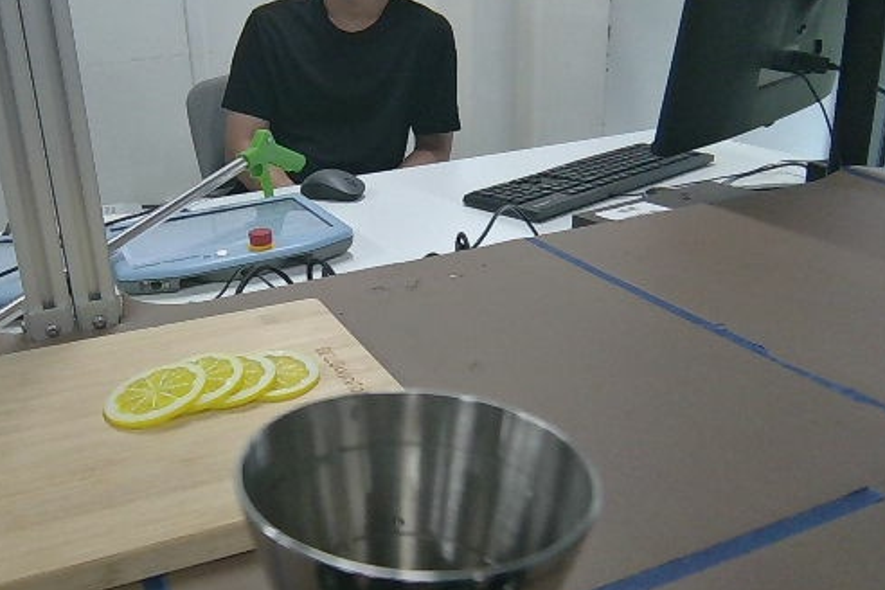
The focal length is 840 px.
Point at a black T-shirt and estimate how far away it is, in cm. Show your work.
Location: (342, 94)
Edge pixels: (228, 89), (455, 71)
Span in the image = sqrt((455 - 228)^2 + (89 - 71)^2) = 228 px
Real span: about 48.0 cm
Depth = focal length * real span / span in the image = 840 * 48.0 / 228 = 176.8 cm
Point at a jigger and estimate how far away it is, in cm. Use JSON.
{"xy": [418, 520], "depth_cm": 14.2}
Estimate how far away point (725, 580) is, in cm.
34.7
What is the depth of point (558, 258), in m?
0.71
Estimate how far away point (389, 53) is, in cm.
171.9
